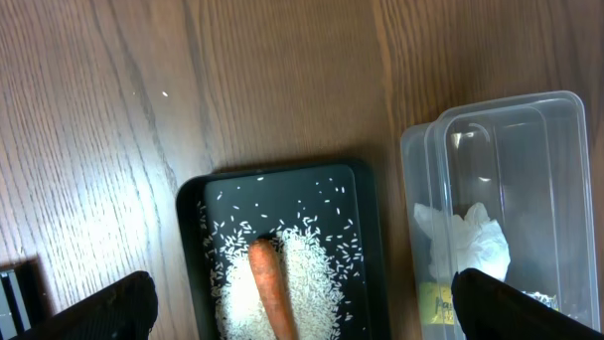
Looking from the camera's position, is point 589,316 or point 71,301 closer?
point 589,316

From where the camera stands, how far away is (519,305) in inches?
2.79

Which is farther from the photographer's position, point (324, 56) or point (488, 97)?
point (488, 97)

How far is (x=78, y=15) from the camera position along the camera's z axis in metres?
0.30

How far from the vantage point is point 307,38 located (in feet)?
1.09

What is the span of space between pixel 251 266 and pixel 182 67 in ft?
0.69

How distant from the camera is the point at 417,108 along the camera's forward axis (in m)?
0.35

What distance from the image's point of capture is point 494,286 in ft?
0.26

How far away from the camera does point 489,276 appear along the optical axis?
87 mm

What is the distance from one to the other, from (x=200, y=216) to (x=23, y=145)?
0.591 feet

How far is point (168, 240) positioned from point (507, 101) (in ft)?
1.14

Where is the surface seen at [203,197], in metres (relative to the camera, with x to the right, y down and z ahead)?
(-0.101, 0.028, 0.329)

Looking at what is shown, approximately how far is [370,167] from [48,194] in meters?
0.32

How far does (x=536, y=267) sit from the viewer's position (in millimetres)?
331

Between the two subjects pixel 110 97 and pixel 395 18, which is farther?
pixel 395 18

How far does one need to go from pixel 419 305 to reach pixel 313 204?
17.5 centimetres

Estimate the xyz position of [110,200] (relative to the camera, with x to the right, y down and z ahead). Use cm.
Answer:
(-19.2, 3.0, 32.1)

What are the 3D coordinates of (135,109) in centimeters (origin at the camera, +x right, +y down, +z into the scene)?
(-16.4, -5.9, 31.7)

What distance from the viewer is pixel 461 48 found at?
0.35 m

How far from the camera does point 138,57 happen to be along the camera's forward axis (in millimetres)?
314

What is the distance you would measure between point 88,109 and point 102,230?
0.12m
